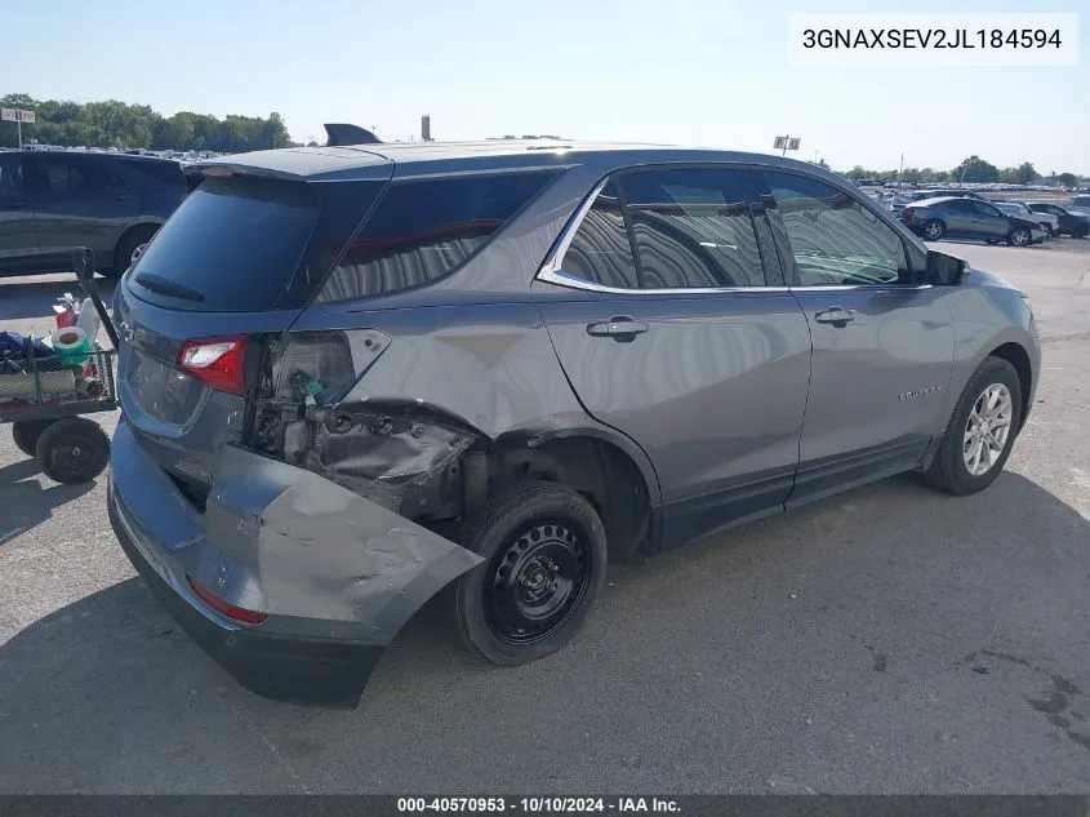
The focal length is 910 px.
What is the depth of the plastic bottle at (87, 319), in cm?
518.0
